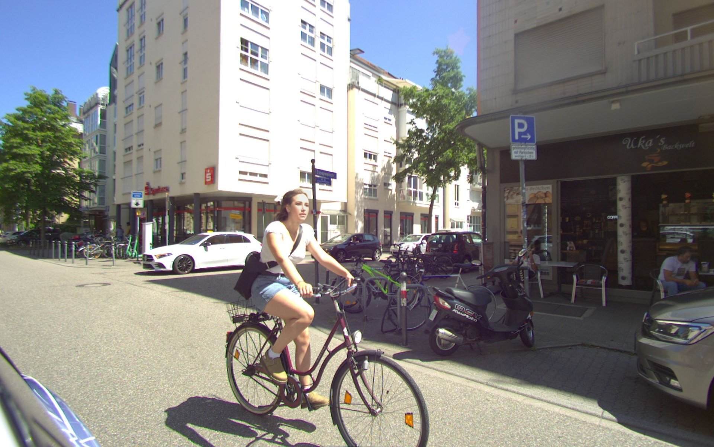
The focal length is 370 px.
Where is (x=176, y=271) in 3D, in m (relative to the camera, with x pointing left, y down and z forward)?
(5.67, 1.55, 12.04)

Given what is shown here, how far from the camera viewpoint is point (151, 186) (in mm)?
23457

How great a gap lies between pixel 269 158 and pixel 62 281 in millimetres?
11103

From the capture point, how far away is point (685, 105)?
628cm

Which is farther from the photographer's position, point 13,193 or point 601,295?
point 13,193

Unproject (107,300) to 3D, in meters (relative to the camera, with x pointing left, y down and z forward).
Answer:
(5.03, 1.56, 7.65)

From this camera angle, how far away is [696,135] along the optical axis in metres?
6.76

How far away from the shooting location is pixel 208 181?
1829 centimetres

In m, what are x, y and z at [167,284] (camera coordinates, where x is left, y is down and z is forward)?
(5.05, 1.65, 10.20)

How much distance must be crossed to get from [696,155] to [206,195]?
20.1 metres

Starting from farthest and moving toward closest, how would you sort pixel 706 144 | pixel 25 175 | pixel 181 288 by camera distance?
pixel 25 175, pixel 181 288, pixel 706 144

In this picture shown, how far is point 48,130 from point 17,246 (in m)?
9.40

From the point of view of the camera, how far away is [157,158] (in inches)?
909

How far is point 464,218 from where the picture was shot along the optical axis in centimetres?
4046

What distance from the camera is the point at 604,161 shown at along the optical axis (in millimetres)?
7668

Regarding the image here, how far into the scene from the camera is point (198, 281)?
425 inches

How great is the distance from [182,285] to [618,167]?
34.9 ft

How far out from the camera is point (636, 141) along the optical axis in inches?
288

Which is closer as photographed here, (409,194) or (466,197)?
(409,194)

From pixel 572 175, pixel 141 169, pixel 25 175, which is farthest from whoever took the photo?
pixel 25 175

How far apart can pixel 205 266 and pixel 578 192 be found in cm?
1112

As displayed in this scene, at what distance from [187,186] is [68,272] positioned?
312 inches

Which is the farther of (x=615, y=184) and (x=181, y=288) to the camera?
(x=615, y=184)
